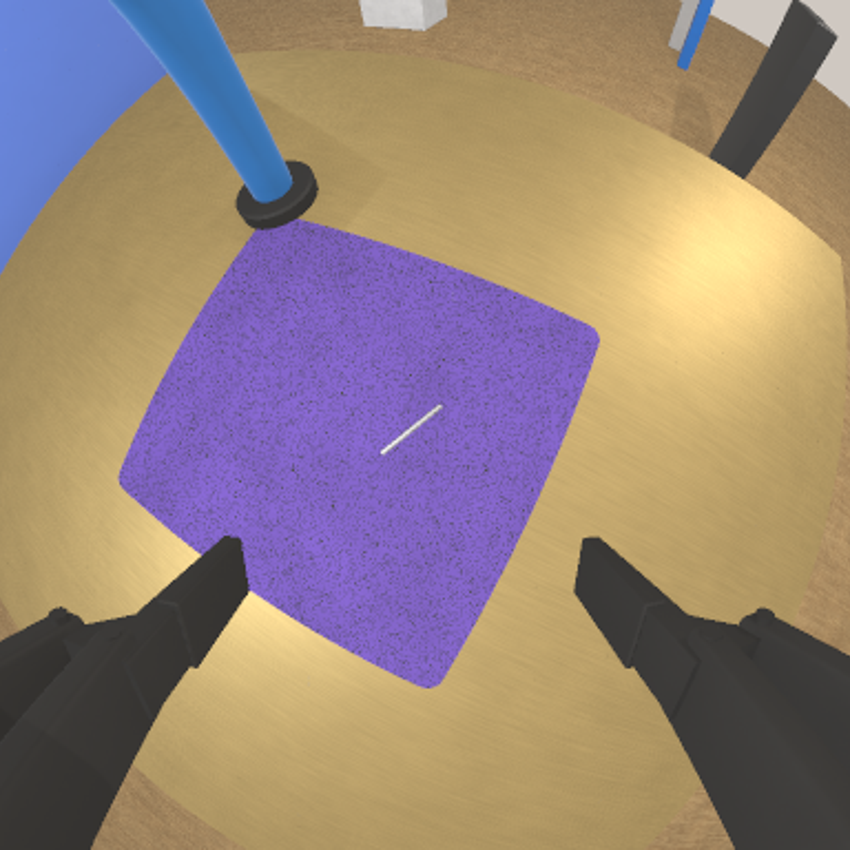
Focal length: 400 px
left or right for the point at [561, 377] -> Right
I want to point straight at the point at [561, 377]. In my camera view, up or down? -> Up
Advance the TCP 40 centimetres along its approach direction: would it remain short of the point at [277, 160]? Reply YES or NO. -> NO
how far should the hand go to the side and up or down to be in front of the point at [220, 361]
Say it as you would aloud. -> Left eighteen centimetres, then up six centimetres
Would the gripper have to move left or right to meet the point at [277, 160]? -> Left
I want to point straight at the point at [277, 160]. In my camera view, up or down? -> Up
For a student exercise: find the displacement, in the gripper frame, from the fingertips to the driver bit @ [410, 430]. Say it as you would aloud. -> Left zero centimetres, then up one centimetre, then forward twenty-one centimetres
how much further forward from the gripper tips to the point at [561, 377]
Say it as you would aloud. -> Twenty-one centimetres
